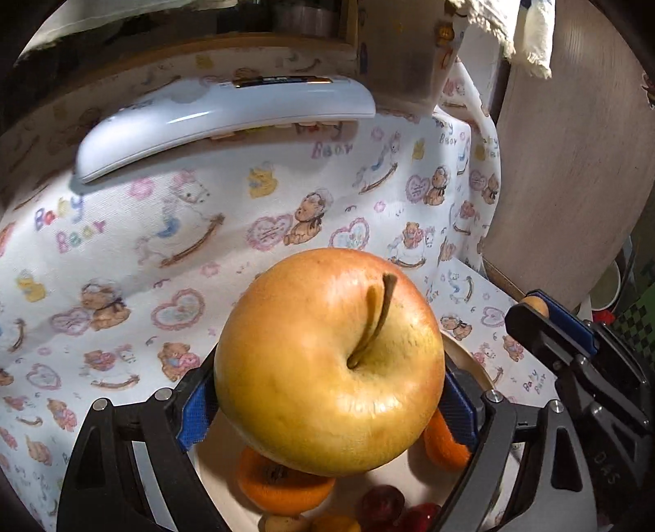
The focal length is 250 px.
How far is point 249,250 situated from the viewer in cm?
14.0

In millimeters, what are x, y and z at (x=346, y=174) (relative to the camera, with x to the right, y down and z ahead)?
(13, -60, 146)

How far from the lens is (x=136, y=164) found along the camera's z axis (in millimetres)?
69

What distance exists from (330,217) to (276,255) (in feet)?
0.14

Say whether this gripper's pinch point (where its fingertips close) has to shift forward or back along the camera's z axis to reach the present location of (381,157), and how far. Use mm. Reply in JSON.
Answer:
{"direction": "forward", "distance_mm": 24}

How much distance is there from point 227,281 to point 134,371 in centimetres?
9.9

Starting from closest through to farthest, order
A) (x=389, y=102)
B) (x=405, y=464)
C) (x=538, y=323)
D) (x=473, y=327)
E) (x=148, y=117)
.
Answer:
(x=148, y=117), (x=538, y=323), (x=405, y=464), (x=389, y=102), (x=473, y=327)

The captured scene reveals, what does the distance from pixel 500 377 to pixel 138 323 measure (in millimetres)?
285

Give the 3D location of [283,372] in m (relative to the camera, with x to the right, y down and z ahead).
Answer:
(-0.011, 0.026, 0.061)

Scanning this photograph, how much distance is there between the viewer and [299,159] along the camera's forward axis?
0.12 m

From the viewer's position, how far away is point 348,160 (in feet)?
0.45

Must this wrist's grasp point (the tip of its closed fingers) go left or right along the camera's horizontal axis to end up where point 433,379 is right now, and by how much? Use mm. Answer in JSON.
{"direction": "right", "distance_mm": 36}

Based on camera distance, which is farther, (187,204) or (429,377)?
(187,204)

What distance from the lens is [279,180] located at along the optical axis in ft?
0.39

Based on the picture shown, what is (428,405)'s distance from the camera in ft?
0.23

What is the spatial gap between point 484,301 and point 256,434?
0.927ft

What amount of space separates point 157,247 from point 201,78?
0.477 ft

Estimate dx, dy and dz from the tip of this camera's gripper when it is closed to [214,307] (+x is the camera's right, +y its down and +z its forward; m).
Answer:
(-0.071, -0.013, 0.018)

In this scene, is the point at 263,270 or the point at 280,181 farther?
the point at 263,270

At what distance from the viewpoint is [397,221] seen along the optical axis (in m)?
0.20

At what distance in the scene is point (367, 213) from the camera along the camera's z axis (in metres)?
0.18

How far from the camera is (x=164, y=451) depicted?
1.71 inches

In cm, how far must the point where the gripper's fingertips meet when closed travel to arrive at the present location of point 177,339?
10.0

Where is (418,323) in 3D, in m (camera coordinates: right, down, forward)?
(0.029, 0.016, 0.075)

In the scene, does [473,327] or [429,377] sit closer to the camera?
[429,377]

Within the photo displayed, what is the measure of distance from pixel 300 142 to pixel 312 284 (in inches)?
3.06

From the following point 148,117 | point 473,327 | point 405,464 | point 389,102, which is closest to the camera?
point 148,117
